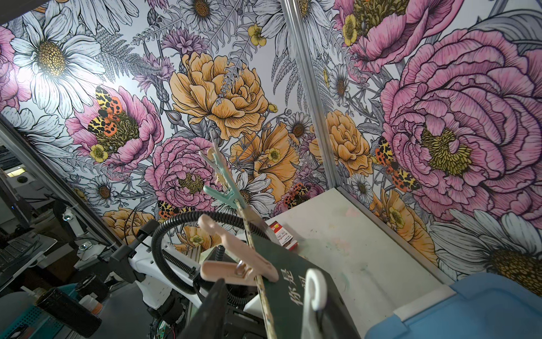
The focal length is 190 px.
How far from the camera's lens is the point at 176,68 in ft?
2.13

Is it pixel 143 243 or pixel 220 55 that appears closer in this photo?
pixel 143 243

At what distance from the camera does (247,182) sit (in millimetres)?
853

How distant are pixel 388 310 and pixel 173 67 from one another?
909 millimetres

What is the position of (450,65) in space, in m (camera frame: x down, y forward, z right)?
(-0.166, 0.302, 0.295)

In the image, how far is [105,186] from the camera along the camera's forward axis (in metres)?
0.74

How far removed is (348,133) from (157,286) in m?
0.75

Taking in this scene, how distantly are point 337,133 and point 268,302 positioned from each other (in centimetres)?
72.2

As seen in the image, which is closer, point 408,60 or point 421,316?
point 421,316

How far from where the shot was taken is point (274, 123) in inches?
30.76

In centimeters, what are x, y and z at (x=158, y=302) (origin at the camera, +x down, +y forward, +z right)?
(33.9, 55.2, -31.4)

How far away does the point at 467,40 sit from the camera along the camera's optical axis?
0.891 feet

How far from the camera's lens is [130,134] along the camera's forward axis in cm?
69.3

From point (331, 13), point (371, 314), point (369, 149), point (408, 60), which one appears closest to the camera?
point (408, 60)

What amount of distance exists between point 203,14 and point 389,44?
559mm

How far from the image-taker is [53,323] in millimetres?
826

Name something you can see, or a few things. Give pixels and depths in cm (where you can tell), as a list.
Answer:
- white clothespin [314, 290]: 8.6 cm
- string [251, 238]

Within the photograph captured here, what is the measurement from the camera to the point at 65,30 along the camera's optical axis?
0.56m
